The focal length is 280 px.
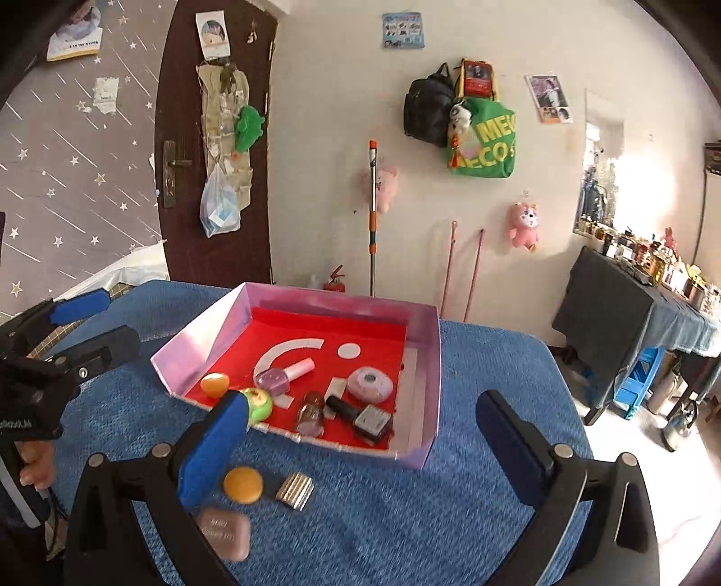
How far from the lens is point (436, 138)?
1.024 m

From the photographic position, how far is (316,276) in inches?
64.98

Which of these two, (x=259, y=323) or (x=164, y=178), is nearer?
(x=259, y=323)

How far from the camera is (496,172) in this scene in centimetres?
103.0

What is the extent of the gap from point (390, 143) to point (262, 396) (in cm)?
132.5

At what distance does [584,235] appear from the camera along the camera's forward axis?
3.679 feet

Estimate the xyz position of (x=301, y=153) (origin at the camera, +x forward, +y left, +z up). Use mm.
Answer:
(1302, 327, 865)

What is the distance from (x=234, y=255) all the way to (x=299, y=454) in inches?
49.98

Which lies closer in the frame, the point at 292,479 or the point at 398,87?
the point at 292,479

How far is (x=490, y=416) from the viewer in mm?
89

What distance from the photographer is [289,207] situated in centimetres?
147.4

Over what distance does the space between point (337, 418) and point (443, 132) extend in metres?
1.211

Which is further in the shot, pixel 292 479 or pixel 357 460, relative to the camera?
pixel 357 460

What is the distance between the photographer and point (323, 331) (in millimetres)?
428

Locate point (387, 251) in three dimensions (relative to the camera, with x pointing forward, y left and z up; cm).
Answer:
(146.7, -14.1, 33.3)

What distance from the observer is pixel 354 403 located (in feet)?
1.025

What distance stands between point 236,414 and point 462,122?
123.6 centimetres
